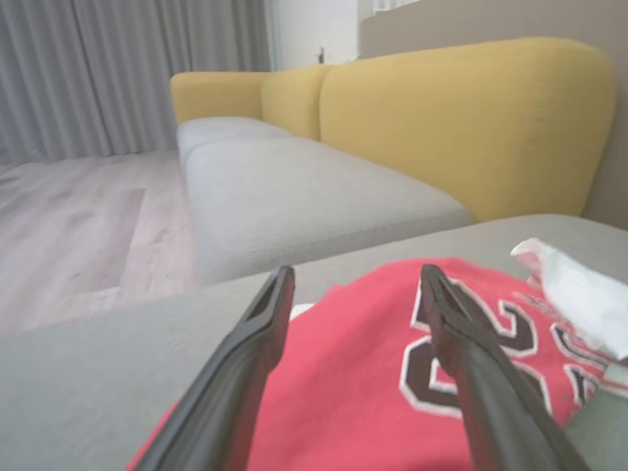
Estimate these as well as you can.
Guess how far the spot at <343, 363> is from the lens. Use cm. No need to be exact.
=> 19
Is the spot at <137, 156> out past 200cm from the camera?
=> yes
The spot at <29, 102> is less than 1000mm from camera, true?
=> no
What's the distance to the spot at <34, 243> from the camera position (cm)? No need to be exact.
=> 144
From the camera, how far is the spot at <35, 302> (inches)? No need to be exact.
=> 41
